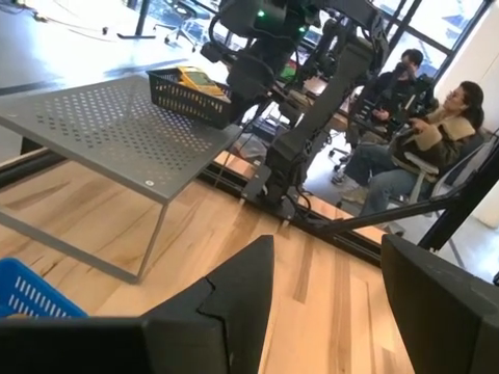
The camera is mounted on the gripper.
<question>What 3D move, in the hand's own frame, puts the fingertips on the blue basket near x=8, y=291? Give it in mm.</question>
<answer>You'd move 319 millimeters left, 165 millimeters down and 196 millimeters forward.</answer>
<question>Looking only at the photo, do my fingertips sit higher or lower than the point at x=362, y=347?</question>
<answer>In the photo, the fingertips appear higher than the point at x=362, y=347.</answer>
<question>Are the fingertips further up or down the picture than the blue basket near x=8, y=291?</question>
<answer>In the picture, the fingertips appear further up.</answer>
